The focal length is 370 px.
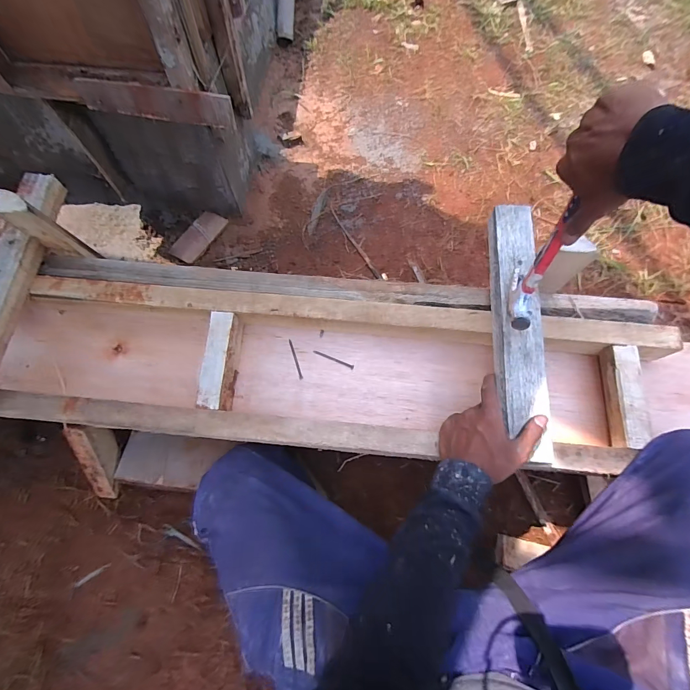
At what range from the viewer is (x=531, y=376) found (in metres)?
0.507

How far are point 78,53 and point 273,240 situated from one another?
0.530 meters

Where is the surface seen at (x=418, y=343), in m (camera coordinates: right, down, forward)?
(0.123, -0.002, 0.614)

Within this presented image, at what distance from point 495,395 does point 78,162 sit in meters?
1.232

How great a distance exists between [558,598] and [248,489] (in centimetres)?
41.4

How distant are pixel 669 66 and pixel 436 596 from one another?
77.62 inches

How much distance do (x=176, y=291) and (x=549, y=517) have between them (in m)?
0.815

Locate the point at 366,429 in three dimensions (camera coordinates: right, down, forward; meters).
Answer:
(0.030, 0.121, 0.524)

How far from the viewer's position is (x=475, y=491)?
1.424 ft

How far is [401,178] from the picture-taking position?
1.135 m

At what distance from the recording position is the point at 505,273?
1.821 feet

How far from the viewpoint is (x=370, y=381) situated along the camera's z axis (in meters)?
0.601

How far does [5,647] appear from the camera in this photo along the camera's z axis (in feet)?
1.968

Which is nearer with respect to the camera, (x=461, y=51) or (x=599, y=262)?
(x=599, y=262)

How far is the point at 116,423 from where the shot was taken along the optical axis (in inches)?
21.54

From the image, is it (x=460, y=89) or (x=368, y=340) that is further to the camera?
(x=460, y=89)

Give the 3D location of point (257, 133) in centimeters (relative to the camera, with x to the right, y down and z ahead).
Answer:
(-28.7, -69.3, 120.9)

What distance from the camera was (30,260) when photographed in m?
0.614

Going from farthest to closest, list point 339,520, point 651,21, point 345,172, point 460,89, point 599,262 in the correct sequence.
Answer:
1. point 651,21
2. point 460,89
3. point 345,172
4. point 599,262
5. point 339,520

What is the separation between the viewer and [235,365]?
1.993ft

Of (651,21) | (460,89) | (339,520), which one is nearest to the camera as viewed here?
(339,520)

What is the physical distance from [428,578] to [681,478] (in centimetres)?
33.1

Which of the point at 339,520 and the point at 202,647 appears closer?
the point at 339,520
